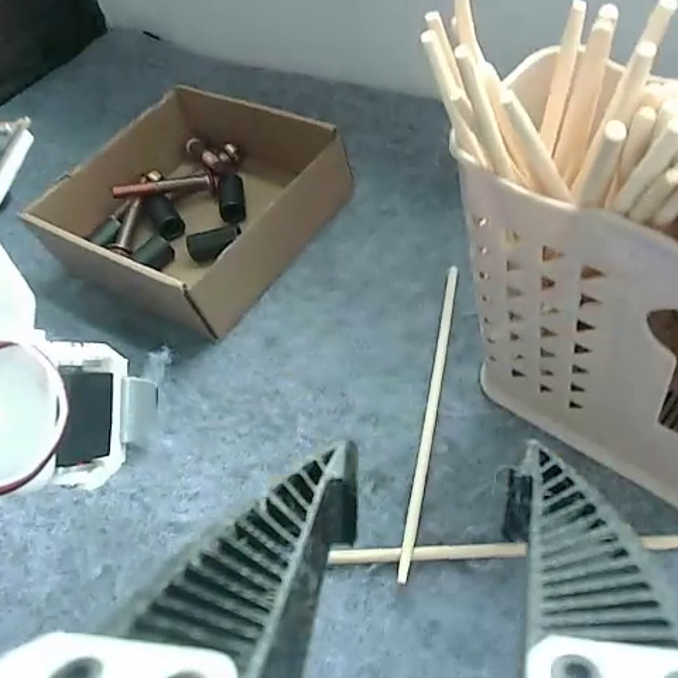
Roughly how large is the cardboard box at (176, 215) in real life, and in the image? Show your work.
Actual size ≈ 16.1 cm
Opposite edges: (110, 289), (272, 108)
Size in the image = sqrt((272 - 110)^2 + (289 - 108)^2) = 243 px
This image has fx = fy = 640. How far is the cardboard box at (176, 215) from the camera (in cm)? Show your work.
Depth = focal length * actual size / size in the image = 640 * 16.1 / 243 = 42.4 cm
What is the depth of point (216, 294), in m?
0.36
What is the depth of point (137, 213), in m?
0.45
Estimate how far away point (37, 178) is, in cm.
52.3
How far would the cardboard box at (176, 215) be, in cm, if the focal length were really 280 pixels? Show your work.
Depth = focal length * actual size / size in the image = 280 * 16.1 / 243 = 18.6 cm
